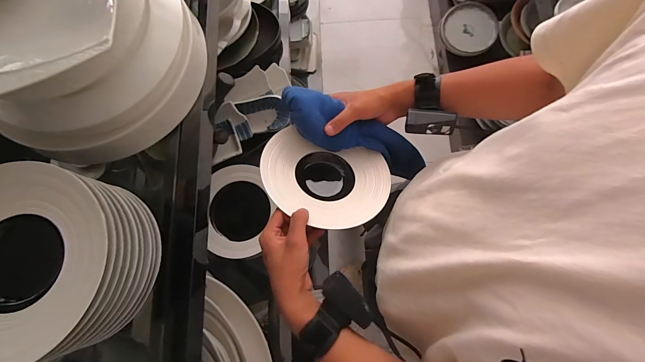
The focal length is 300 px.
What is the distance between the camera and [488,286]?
0.765 ft

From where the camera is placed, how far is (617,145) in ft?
0.579

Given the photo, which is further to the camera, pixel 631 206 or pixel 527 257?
pixel 527 257

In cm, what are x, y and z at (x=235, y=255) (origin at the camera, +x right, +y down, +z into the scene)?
(-19.6, 16.8, 68.4)

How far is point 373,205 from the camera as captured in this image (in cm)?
43.8

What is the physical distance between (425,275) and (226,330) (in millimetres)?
487

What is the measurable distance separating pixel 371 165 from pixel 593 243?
328mm

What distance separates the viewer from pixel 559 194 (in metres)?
0.203

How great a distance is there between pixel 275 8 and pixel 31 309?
1050 mm

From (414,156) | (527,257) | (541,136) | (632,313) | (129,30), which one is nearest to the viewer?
(632,313)

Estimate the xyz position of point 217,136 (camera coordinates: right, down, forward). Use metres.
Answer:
(-0.205, -0.088, 0.596)

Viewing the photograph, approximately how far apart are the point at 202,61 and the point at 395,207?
0.408m

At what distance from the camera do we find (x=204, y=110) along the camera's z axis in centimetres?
78.5

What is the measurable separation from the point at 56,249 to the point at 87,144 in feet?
0.567

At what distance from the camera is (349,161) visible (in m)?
0.493

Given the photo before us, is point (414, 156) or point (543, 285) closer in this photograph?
point (543, 285)

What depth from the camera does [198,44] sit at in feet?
1.670

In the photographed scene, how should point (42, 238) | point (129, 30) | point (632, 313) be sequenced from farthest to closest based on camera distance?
point (129, 30), point (42, 238), point (632, 313)

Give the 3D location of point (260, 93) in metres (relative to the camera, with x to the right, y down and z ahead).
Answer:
(-0.160, -0.227, 0.791)

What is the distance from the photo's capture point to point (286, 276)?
36.6 cm

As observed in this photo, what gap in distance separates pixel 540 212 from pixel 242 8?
2.616ft

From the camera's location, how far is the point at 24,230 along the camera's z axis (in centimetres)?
30.7

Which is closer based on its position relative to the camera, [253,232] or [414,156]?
[414,156]
